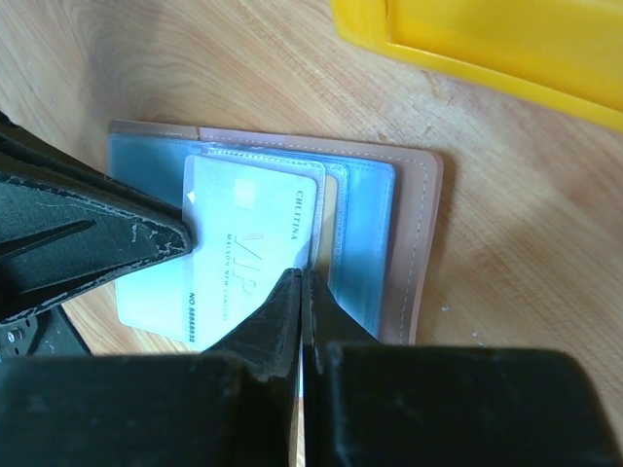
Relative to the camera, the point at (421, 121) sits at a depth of 0.13m.
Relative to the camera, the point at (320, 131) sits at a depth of 0.15m.
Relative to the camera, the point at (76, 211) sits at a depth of 0.15m.
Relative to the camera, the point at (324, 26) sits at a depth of 0.14m.
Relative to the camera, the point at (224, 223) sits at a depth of 0.16m.
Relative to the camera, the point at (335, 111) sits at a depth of 0.14m.
